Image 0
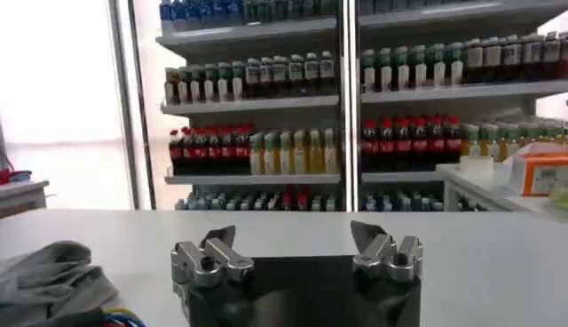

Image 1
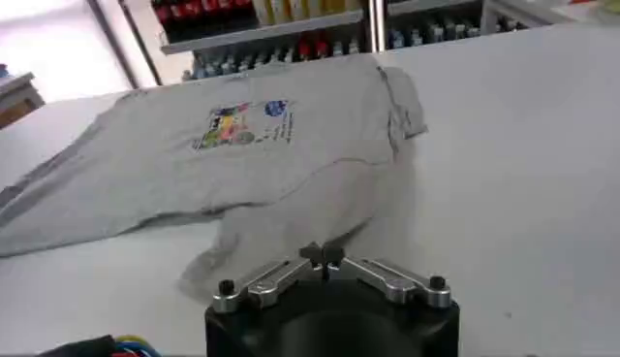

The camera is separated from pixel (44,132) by 2 ft.
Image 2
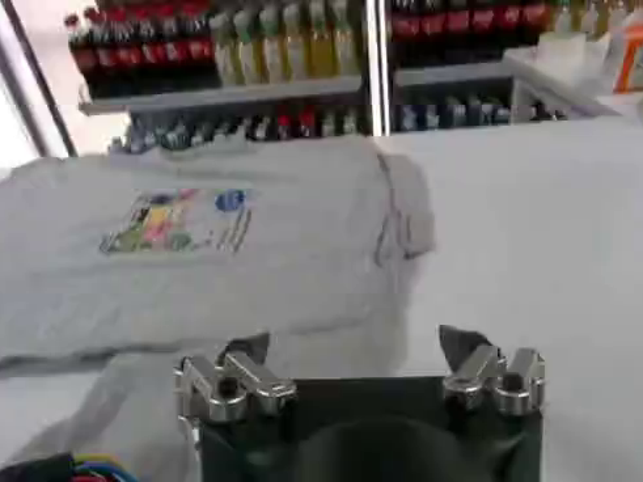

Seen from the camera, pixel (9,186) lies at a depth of 2 ft.
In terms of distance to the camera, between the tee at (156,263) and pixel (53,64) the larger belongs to pixel (53,64).
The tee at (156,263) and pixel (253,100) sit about 4 ft from each other.
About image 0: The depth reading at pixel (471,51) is 4 ft.
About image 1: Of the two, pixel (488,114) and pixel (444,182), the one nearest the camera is pixel (444,182).
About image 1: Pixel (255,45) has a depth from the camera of 5 ft.
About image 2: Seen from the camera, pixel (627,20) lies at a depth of 2 ft.
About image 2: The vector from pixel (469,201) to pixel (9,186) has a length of 2 ft.
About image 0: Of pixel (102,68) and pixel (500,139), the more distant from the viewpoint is pixel (102,68).
